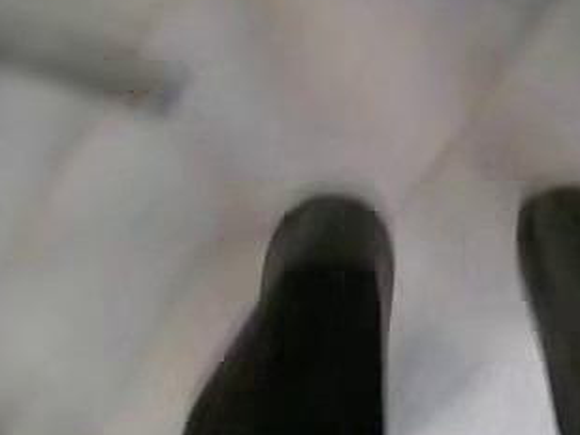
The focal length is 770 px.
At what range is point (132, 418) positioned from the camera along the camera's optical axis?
646 mm

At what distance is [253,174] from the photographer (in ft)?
2.15

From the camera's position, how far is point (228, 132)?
26.13 inches

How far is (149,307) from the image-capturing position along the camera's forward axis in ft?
2.15

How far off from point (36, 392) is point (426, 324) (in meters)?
0.33

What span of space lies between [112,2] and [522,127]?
39.9 centimetres

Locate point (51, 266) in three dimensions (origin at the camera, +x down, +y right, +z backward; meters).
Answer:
(0.042, -0.204, -0.668)

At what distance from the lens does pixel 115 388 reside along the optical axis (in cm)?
65.0

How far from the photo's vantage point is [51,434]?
65.1 cm

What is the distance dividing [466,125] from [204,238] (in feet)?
0.81

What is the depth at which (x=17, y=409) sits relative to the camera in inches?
25.83

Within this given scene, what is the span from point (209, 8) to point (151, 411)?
0.36m

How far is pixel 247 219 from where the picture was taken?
652 millimetres

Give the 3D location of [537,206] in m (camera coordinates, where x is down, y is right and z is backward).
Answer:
(-0.002, 0.034, -0.102)

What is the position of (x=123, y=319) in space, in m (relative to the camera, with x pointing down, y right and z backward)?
(0.086, -0.141, -0.656)

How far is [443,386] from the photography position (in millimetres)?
624
